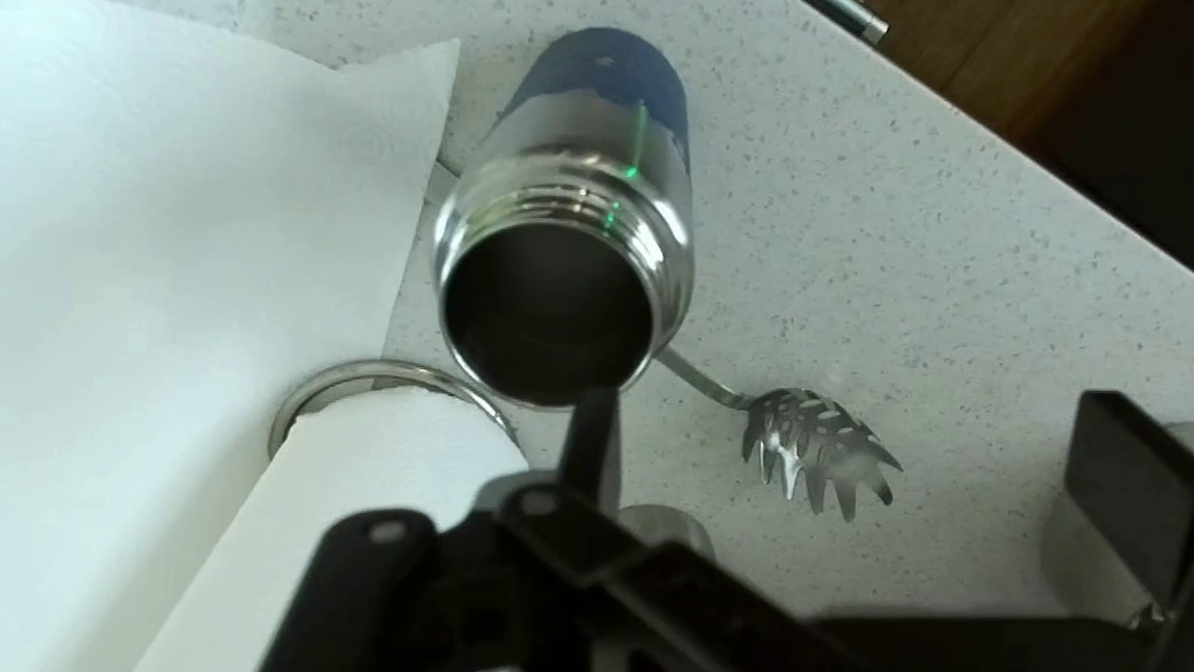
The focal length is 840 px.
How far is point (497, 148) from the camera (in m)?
0.228
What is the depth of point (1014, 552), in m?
0.516
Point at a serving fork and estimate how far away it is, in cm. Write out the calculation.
Pixel: (822, 444)
Edges: (753, 459), (806, 389)
Span in pixels = √((806 - 753)² + (459 - 389)²) = 88 px
Physical span ≈ 4.7 cm
Depth = focal length × physical span / span in pixels = 840 × 4.7 / 88 = 44.9 cm
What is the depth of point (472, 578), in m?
0.110
